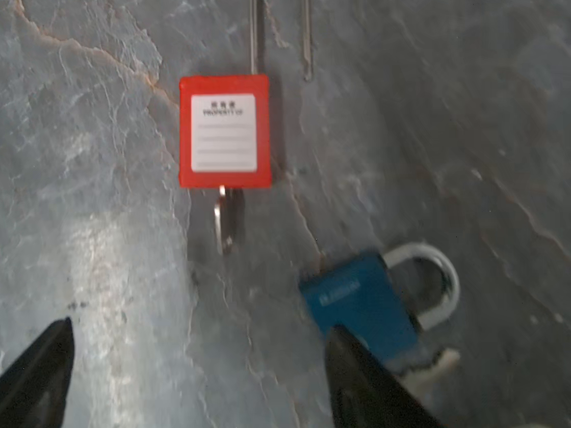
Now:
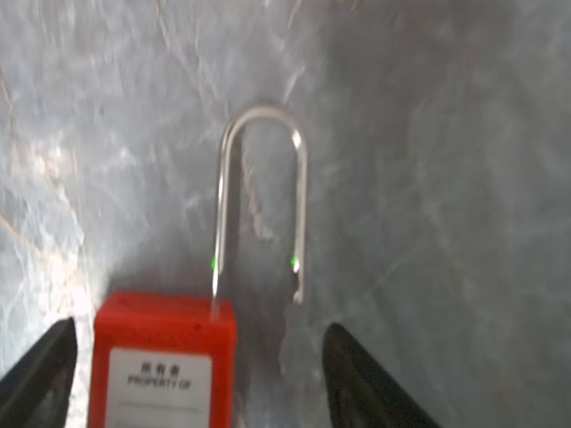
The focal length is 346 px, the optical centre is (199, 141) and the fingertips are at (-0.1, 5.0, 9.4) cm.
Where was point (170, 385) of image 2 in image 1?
[230, 113]
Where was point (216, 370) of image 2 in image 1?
[258, 102]
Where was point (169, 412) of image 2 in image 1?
[231, 128]
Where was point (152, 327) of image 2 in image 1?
[215, 81]
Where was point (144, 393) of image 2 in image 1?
[214, 119]
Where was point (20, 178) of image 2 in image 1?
[117, 26]
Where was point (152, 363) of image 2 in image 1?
[217, 102]
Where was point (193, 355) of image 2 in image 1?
[243, 94]
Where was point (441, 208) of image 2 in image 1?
[404, 14]
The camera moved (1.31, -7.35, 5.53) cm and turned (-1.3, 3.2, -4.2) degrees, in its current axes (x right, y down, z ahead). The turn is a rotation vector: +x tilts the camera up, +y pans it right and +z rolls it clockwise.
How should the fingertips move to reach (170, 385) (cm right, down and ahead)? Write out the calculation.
Match in image 1: (230, 113)
Lens distortion: small
With the camera's turn undone = (230, 113) rotated by (1.3, -3.2, 4.2) degrees = (213, 107)
Shift in y = 107 - 385 = -278 px
Pixels from centre = 107 - 141 = -34 px
Depth = (focal length * move down - pixels from centre * move ahead) / shift = (346 * (-7.35) - (-34) * 5.53) / (-278) = (-2543.1 - (-188.02)) / (-278) = -2355.08 / (-278) = 8.5 cm
Right of the camera ~ -0.7 cm
Down from the camera ~ 5.6 cm
Offset = (right, down, depth) - fingertips = (-0.7, 5.6, 8.5) - (-0.1, 5.0, 9.4) = (-0.6, 0.6, -0.9) cm
Between the fingers? yes
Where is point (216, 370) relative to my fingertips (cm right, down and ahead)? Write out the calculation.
Match in image 1: (258, 102)
Lens distortion: small
With the camera's turn undone = (258, 102) rotated by (1.3, -3.2, 4.2) degrees = (241, 98)
Shift in y = 98 - 370 = -272 px
Pixels from centre = 98 - 141 = -43 px
Depth = (focal length * move down - pixels from centre * move ahead) / shift = (346 * (-7.35) - (-43) * 5.53) / (-272) = (-2543.1 - (-237.79)) / (-272) = -2305.31 / (-272) = 8.5 cm
Right of the camera ~ 0.4 cm
Down from the camera ~ 5.3 cm
Offset = (right, down, depth) - fingertips = (0.4, 5.3, 8.5) - (-0.1, 5.0, 9.4) = (0.5, 0.3, -0.9) cm
Between the fingers? yes
